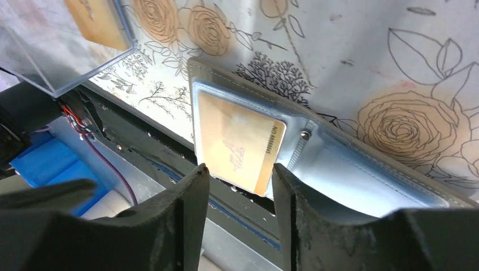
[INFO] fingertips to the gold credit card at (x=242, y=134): 2 cm
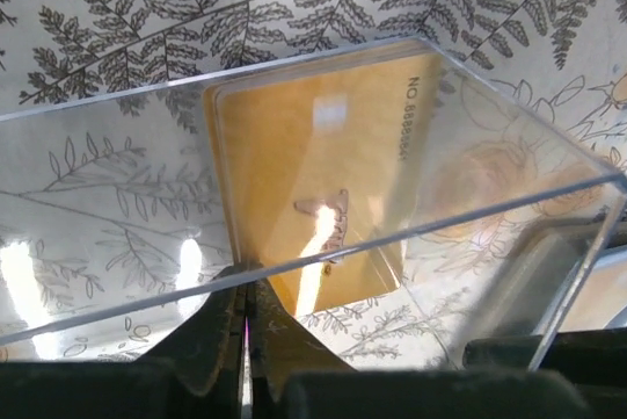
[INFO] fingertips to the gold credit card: 5 cm
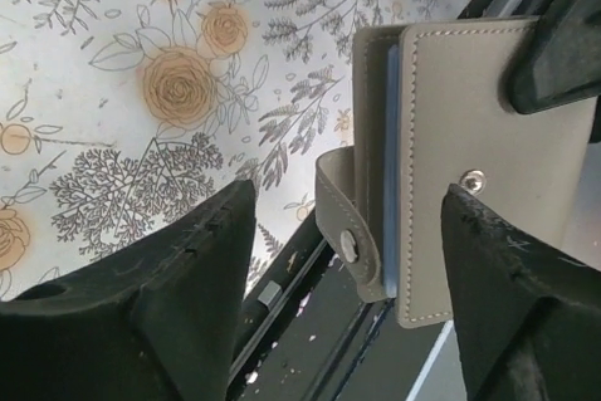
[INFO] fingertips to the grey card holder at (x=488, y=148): 6 cm
